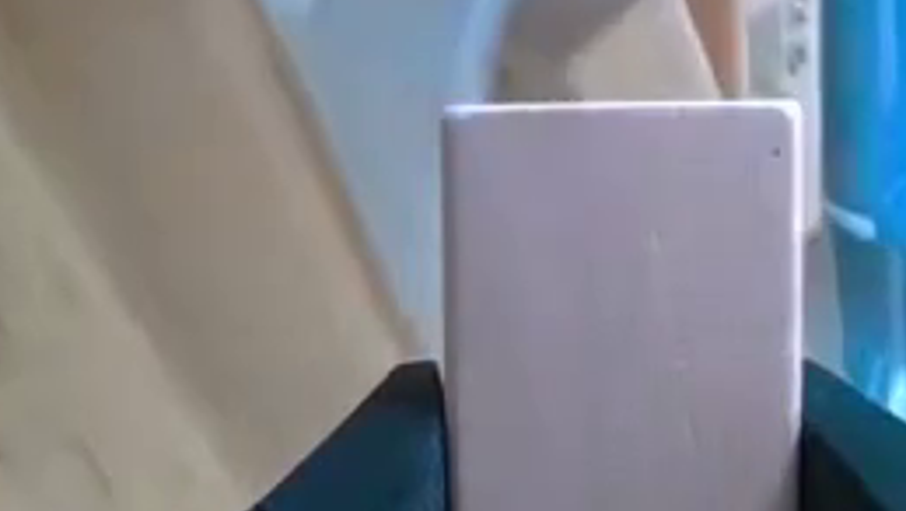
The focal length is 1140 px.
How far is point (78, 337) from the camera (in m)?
0.21
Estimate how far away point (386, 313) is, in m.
0.26
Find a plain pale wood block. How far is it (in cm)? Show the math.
Pixel: (617, 201)
Edges: (453, 467), (792, 467)
Size in pixels = 792 - 453 = 339 px
True size ~ 2.7 cm
Depth = focal length * true size / size in pixels = 1140 * 2.7 / 339 = 9.1 cm
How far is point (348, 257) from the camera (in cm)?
24.3
